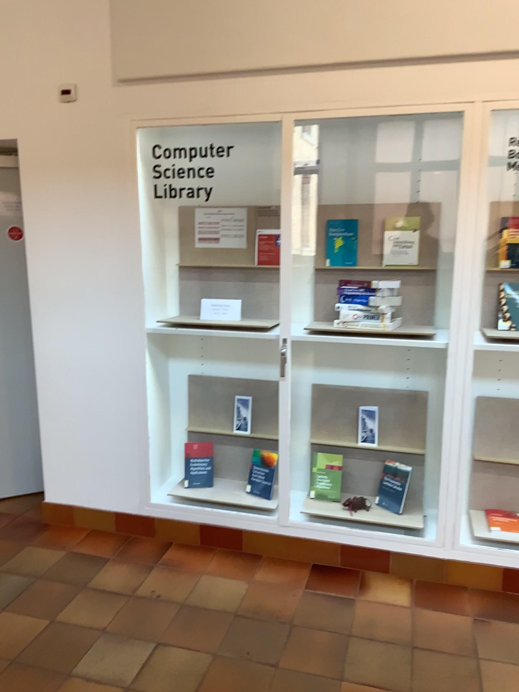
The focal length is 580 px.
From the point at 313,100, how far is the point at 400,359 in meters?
1.34

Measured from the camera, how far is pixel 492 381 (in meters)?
2.84

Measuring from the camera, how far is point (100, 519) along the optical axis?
321cm

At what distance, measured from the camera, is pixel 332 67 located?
8.05 ft

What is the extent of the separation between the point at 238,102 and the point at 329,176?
2.01 ft

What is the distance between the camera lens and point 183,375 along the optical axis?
3309mm

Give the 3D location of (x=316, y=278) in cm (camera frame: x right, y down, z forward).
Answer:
(30, -31, 302)

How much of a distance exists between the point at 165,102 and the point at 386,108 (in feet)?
3.34

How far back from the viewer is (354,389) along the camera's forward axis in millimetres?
3096

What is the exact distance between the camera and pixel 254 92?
2566 millimetres

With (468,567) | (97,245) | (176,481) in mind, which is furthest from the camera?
(176,481)

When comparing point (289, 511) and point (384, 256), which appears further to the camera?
point (289, 511)

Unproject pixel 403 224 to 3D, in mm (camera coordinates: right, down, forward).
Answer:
(710, -561, 2834)

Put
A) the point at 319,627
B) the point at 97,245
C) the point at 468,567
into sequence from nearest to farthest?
1. the point at 319,627
2. the point at 468,567
3. the point at 97,245

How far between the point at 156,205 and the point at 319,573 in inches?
81.3

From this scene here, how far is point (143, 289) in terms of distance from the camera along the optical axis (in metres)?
2.94

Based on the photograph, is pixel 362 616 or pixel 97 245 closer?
pixel 362 616

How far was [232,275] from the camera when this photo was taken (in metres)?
3.13

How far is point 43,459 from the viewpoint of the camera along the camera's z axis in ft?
10.8

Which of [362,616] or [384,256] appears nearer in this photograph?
[362,616]

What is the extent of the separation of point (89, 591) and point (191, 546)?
1.86 ft

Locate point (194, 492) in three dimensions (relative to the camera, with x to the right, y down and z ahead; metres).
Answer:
(-0.35, 0.84, 3.16)

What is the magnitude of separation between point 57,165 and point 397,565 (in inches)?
102
